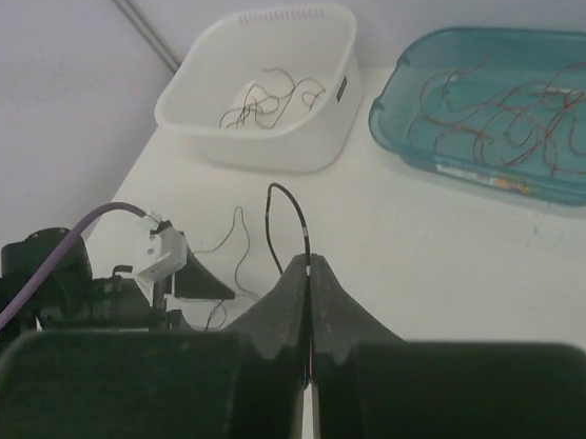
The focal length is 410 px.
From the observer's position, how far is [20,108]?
78.6cm

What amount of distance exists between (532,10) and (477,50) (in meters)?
0.09

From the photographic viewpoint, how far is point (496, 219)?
555mm

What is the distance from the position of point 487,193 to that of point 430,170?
0.09 metres

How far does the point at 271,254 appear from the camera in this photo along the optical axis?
0.68 metres

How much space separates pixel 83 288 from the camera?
0.41 m

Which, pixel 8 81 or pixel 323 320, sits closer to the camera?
pixel 323 320

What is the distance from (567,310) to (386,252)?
9.27 inches

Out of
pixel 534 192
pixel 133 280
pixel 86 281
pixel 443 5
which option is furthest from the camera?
pixel 443 5

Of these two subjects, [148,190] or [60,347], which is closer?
[60,347]

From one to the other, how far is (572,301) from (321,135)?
0.40m

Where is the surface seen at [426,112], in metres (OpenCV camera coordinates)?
(0.227, -0.183, 0.688)

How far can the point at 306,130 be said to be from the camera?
1.973 feet

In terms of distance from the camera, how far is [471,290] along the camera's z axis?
52.4 cm

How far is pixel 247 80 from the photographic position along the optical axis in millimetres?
888

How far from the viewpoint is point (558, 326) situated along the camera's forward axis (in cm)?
46.5

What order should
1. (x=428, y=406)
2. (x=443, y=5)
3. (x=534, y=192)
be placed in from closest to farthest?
(x=428, y=406) → (x=534, y=192) → (x=443, y=5)

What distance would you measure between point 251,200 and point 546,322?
49.3 centimetres

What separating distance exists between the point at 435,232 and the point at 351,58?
0.31 meters

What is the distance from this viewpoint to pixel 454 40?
2.131ft

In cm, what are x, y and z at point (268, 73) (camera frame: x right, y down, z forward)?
(-5.2, -30.9, 86.8)

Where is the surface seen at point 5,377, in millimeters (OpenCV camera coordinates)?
(-23, 13, 33)
